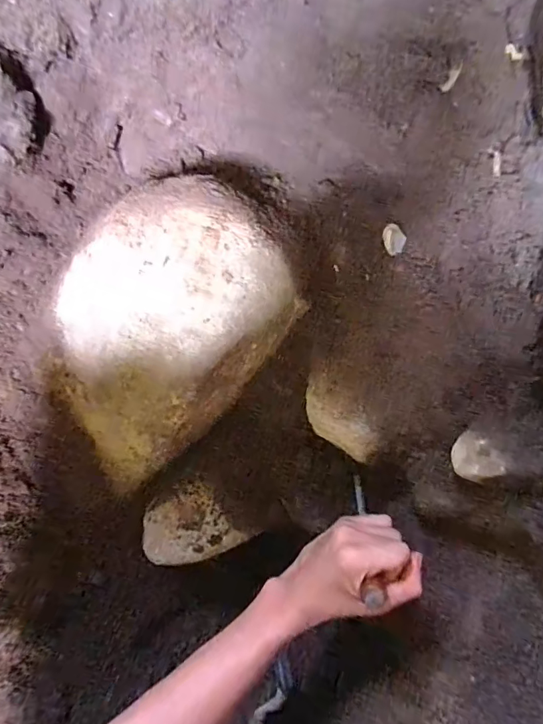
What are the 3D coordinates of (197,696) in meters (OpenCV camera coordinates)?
(-0.058, 0.262, 0.342)

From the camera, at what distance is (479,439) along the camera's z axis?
0.393 meters

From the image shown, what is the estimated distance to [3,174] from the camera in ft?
1.329

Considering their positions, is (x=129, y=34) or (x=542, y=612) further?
(x=542, y=612)

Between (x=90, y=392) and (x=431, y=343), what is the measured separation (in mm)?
354

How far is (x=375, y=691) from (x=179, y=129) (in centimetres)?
64.2

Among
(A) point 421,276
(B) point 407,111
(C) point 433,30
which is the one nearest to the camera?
(C) point 433,30

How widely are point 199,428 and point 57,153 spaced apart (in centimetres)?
31.0

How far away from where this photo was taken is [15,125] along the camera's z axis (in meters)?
0.381

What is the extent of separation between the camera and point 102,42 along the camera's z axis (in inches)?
15.36

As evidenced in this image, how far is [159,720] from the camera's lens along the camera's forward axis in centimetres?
32.7

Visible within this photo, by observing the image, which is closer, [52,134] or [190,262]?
[190,262]

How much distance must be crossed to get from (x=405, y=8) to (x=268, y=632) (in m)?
0.523

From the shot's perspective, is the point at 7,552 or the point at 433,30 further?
the point at 7,552

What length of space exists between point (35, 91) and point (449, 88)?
35.3 centimetres

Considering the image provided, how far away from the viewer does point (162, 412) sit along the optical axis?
17.44 inches

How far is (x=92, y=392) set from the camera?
46.9 centimetres

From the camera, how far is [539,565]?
0.407m

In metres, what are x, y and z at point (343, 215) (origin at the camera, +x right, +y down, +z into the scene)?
(0.079, -0.161, 0.489)

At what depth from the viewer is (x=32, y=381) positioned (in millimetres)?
536

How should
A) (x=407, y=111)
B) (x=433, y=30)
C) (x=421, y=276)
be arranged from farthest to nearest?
(x=421, y=276), (x=407, y=111), (x=433, y=30)

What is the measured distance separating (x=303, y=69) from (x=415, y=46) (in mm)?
99

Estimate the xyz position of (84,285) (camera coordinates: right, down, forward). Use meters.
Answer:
(-0.187, -0.076, 0.445)
